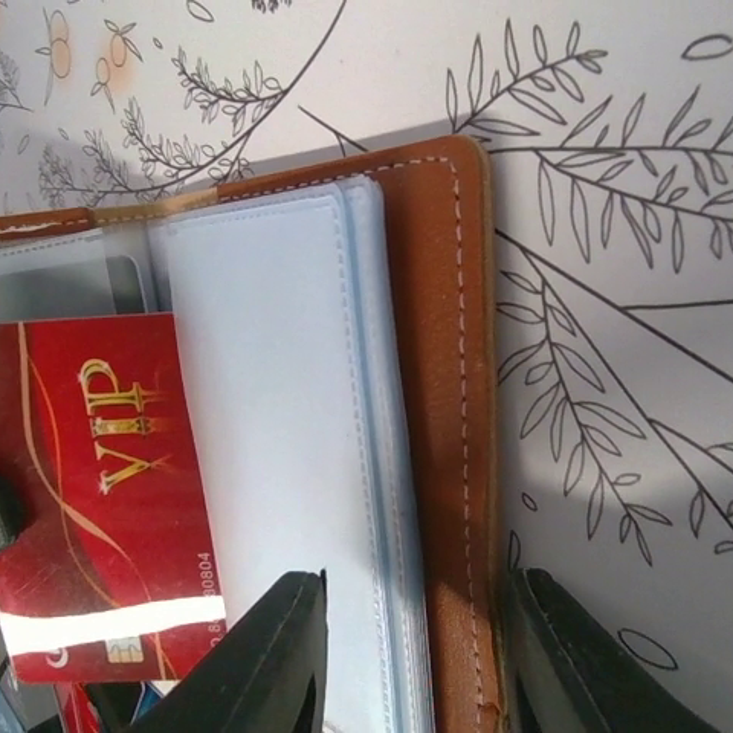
If the wrist camera were remounted upside down, on which side of the gripper would the red card @ (63,405) show up in its photos, right or left?
Right.
Is a rightward sweep from the image centre the one that risks meeting the red card @ (63,405)?
No.
